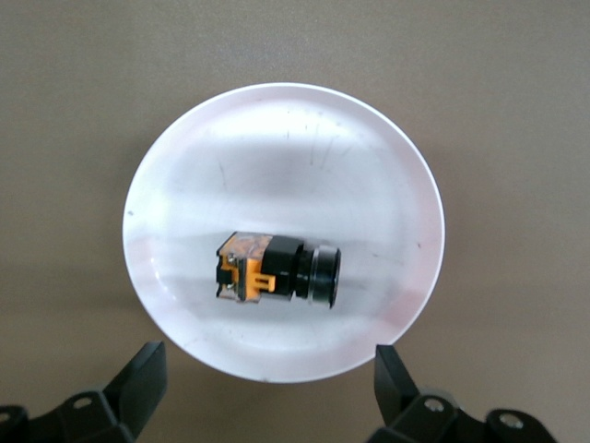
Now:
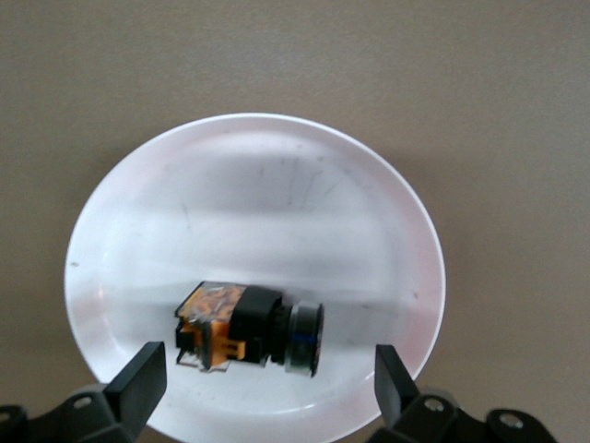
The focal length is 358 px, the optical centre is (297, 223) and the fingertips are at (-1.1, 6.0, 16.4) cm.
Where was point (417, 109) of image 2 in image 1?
[422, 81]
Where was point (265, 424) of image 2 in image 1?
[288, 356]
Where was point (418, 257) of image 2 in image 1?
[421, 211]
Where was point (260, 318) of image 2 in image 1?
[287, 257]
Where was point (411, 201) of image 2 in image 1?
[416, 161]
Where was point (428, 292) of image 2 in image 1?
[429, 243]
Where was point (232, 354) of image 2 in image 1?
[264, 288]
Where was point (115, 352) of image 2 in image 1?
[162, 291]
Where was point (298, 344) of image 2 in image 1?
[319, 280]
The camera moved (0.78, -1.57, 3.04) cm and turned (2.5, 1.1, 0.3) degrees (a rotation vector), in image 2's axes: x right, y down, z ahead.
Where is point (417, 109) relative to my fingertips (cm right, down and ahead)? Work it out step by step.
Match in image 1: (422, 81)
Lens distortion: small, but there's too little parallax to triangulate reliably
Depth ≈ 17.1 cm
Right of the camera = (x - centre x) · depth / focal length = (417 - 297) · 17.1 / 358 = 5.7 cm
Down from the camera = (y - centre y) · depth / focal length = (109 - 223) · 17.1 / 358 = -5.4 cm
Offset = (right, down, depth) - fingertips = (5.7, -5.4, 17.1) - (-1.1, 6.0, 16.4) = (6.8, -11.4, 0.7) cm
Would the fingertips close on that exact spot? no
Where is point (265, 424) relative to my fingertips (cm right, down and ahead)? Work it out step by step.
Match in image 1: (288, 356)
Lens distortion: small
With the camera's turn undone = (288, 356) rotated by (-2.5, -1.1, -0.3) degrees = (282, 374)
Parallax in y = 374 - 424 = -50 px
Pixels from centre = 374 - 223 = 151 px
Depth = (focal length · move down - pixels from centre · move ahead) / parallax = (358 · (-1.57) - 151 · 3.04) / (-50) = (-562.06 - 459.04) / (-50) = -1021.1 / (-50) = 20.4 cm
Right of the camera = (x - centre x) · depth / focal length = (265 - 297) · 20.4 / 358 = -1.8 cm
Down from the camera = (y - centre y) · depth / focal length = (424 - 223) · 20.4 / 358 = 11.5 cm
Offset = (right, down, depth) - fingertips = (-1.8, 11.5, 20.4) - (-1.1, 6.0, 16.4) = (-0.7, 5.5, 4.0) cm
Would the fingertips close on that exact spot? no
